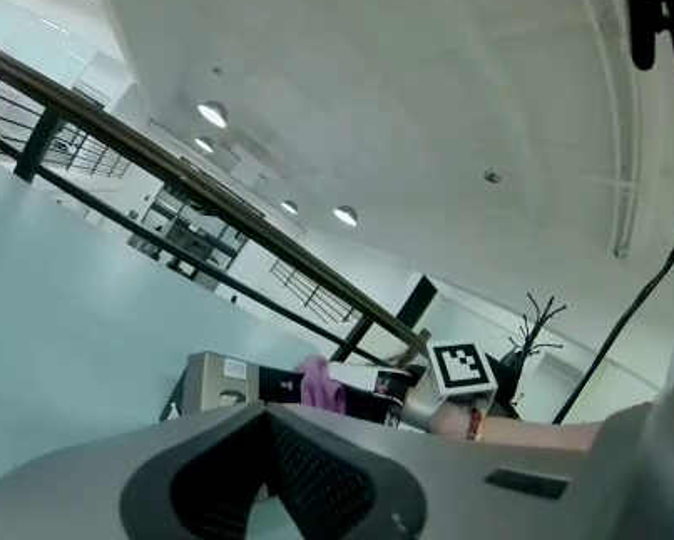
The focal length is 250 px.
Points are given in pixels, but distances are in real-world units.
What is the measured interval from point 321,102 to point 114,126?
2.919 meters

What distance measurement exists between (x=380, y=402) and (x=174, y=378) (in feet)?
0.814

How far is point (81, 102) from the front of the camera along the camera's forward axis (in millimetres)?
368

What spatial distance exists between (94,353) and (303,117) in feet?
12.118

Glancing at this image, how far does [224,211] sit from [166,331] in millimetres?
462

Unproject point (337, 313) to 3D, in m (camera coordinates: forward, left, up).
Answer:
(4.796, -0.013, -0.821)

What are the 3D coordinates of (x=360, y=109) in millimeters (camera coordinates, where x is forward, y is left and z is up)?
(2682, -340, 1829)

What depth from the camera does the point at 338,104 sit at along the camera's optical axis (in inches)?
107.58

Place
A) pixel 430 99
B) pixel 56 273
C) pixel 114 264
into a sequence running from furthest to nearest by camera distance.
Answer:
pixel 430 99, pixel 114 264, pixel 56 273

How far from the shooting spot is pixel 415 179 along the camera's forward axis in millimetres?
3245

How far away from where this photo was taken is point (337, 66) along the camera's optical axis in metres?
2.256

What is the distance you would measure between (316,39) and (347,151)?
5.042 feet

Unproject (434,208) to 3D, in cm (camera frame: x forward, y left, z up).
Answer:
(349.9, -135.6, 84.1)

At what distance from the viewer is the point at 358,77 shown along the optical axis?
7.563 ft

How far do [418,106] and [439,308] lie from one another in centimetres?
355.6

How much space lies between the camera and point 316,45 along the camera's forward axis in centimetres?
208.7

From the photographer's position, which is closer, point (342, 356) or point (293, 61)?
point (342, 356)

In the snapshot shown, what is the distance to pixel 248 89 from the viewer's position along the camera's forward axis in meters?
2.924

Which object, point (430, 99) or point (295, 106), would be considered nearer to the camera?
point (430, 99)

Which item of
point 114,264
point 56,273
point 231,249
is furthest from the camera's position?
point 231,249

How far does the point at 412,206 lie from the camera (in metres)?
3.690

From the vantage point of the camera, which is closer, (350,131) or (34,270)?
(34,270)

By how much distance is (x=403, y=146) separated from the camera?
9.486ft
